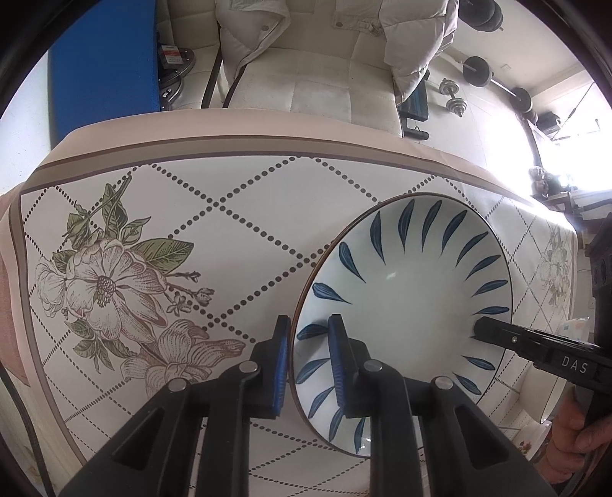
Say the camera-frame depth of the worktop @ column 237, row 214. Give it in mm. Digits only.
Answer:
127
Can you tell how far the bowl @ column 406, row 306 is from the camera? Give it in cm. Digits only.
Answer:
14.3
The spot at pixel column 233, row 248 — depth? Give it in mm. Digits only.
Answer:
126
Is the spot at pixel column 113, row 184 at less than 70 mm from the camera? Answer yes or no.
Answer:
no
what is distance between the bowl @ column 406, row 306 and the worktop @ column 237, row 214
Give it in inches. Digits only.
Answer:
4.7
